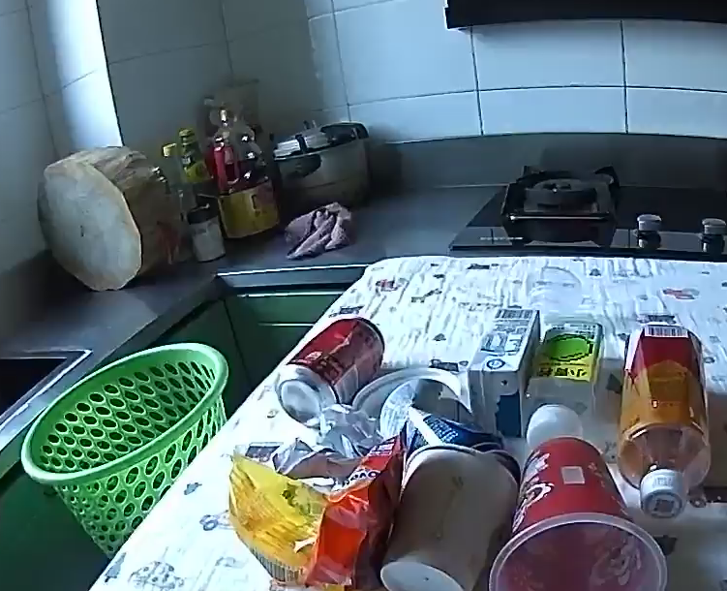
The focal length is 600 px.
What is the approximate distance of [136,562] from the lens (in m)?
0.408

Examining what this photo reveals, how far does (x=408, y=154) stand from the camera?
4.642 feet

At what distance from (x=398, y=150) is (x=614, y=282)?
0.825 metres

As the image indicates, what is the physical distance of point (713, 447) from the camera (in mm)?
385

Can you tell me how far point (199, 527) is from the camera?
1.420ft

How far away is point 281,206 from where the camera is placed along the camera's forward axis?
134.0 centimetres

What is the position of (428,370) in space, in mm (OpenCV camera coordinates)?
(60, 69, 546)

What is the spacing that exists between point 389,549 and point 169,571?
0.636ft

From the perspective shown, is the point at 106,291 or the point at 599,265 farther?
the point at 106,291

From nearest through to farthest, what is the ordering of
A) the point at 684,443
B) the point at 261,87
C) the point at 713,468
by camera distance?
the point at 684,443 < the point at 713,468 < the point at 261,87

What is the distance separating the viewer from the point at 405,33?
4.314ft

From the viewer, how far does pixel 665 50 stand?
3.553 ft

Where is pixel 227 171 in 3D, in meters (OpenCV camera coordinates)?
(-0.288, -0.266, 1.220)

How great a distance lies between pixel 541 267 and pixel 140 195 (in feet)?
2.422

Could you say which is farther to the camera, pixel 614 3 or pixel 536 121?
pixel 536 121

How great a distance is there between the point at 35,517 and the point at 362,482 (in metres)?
0.654

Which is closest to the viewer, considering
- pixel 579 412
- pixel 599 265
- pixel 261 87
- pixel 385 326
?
pixel 579 412

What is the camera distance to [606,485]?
11.67 inches

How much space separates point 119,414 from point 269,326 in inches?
15.96

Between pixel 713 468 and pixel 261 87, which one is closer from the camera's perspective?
pixel 713 468

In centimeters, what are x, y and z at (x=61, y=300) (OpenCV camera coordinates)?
(-70.1, -2.5, 126.1)

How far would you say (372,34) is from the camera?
1346 millimetres

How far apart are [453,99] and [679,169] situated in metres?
0.529
